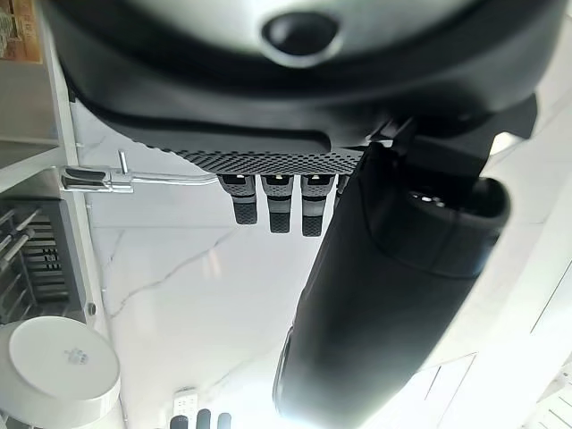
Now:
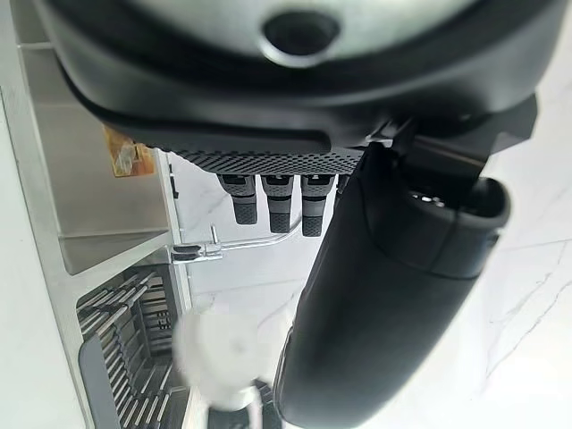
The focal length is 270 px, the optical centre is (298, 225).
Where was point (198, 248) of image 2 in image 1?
[102, 175]
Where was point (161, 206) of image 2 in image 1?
[49, 110]
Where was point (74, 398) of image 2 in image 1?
out of view
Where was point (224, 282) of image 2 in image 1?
[134, 219]
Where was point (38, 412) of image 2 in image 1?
out of view
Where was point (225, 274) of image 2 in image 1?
[136, 210]
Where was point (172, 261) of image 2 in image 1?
[65, 188]
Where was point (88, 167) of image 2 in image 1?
out of view
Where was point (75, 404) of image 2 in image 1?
out of view
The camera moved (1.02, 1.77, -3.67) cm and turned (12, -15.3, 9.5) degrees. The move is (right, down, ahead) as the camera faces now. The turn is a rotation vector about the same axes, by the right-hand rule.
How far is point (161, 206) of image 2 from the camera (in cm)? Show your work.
Match in image 1: (49, 110)
Lens distortion: small
With the camera's turn undone = (49, 110) rotated by (-12, 15.3, -9.5) degrees = (158, 214)
Disparity in y = 214 − 206 = 8 px, too small to triangulate
Depth ≈ 55.5 cm
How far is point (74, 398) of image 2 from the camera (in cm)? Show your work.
Match in image 1: out of view, so can't triangulate
Depth ≈ 20.2 cm
